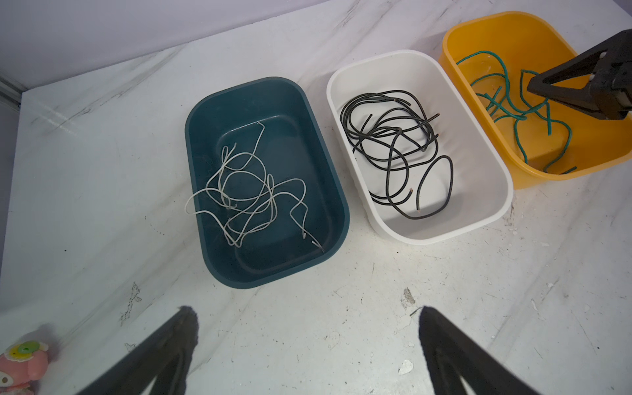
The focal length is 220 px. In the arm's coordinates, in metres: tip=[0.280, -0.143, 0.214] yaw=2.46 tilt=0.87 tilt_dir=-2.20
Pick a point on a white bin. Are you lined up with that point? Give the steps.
White bin: pixel (441, 235)
Going straight down, the gripper lands at: (318, 304)
Error right in the picture ≈ 0.132 m
Error up in the picture ≈ 0.062 m
Picture right, in the arm's axes = (cos(yaw), sin(yaw)) = (cos(2.46), sin(2.46)) = (-0.777, 0.630)
Picture up, in the arm's axes = (-sin(yaw), cos(yaw)) = (-0.630, -0.777)
Move = error right × picture right + error up × picture up = 0.132 × (-0.777, 0.630) + 0.062 × (-0.630, -0.777) = (-0.142, 0.035) m
Goal = tip + move = (0.280, -0.143) + (-0.142, 0.035) = (0.138, -0.108) m
Distance to move = √((-0.142)² + 0.035²) = 0.146 m
Lined up (within 0.02 m)? 0.146 ≥ 0.02, so no
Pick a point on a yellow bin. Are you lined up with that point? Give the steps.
Yellow bin: pixel (533, 181)
Going straight down, the gripper lands at: (318, 304)
Error right in the picture ≈ 0.263 m
Error up in the picture ≈ 0.125 m
Picture right, in the arm's axes = (cos(yaw), sin(yaw)) = (cos(2.46), sin(2.46)) = (-0.777, 0.630)
Picture up, in the arm's axes = (-sin(yaw), cos(yaw)) = (-0.630, -0.777)
Move = error right × picture right + error up × picture up = 0.263 × (-0.777, 0.630) + 0.125 × (-0.630, -0.777) = (-0.283, 0.069) m
Goal = tip + move = (0.280, -0.143) + (-0.283, 0.069) = (-0.003, -0.074) m
Distance to move = √((-0.283)² + 0.069²) = 0.291 m
Lined up (within 0.02 m)? 0.291 ≥ 0.02, so no
